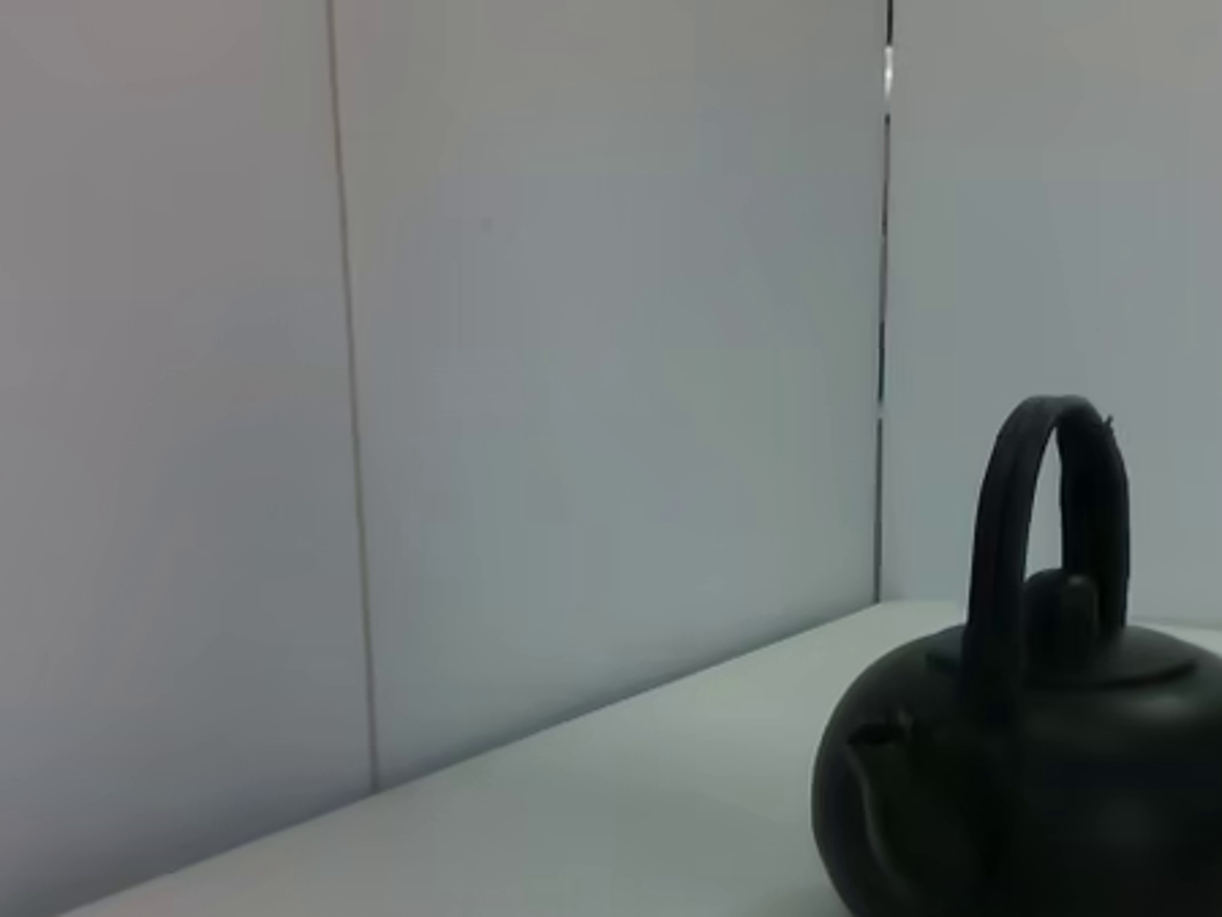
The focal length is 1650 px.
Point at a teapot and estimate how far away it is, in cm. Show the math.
Position in the image: (1062, 795)
Opposite edges: (826, 861), (1194, 644)
Size in pixels = √((1194 - 826)² + (861 - 644)²) = 427 px
Real size ≈ 11.8 cm
Distance from the camera = focal length × real size / size in pixels = 1650 × 11.8 / 427 = 45.6 cm
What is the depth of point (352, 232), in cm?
60.3
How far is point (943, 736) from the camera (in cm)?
42.6
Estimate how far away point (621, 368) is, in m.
0.75
